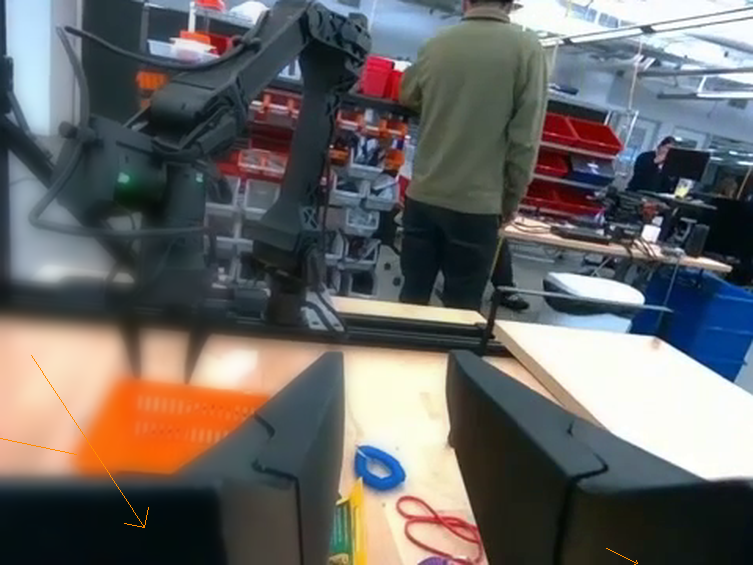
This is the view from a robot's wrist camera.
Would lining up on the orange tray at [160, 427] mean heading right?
No
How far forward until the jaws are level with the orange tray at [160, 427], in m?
0.279
